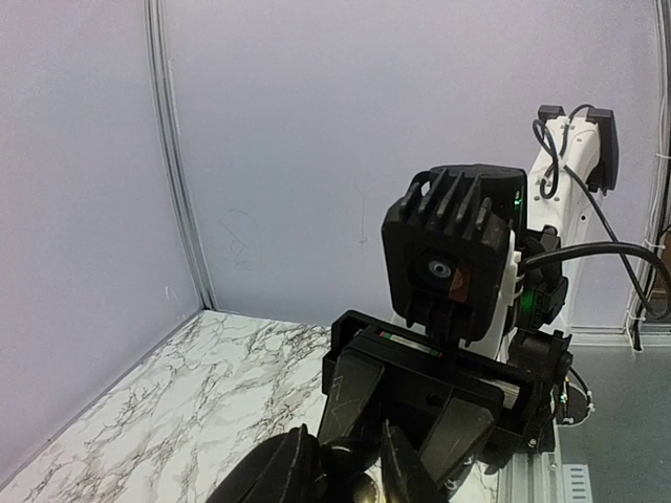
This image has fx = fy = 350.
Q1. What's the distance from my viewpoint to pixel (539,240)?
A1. Around 25.8 centimeters.

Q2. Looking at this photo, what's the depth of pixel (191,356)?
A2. I'd say 67.7 centimeters.

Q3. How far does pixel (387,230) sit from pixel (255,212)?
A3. Around 70.6 centimeters.

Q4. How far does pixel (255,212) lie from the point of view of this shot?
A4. Close to 76.5 centimeters.

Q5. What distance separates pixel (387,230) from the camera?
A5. It's about 9.6 centimeters away.

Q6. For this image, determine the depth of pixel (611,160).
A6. Roughly 31.2 centimeters.

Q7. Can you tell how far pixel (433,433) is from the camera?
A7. Pixel (433,433) sits about 11.2 centimeters away.

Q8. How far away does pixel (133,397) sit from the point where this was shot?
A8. Roughly 56.3 centimeters from the viewpoint.

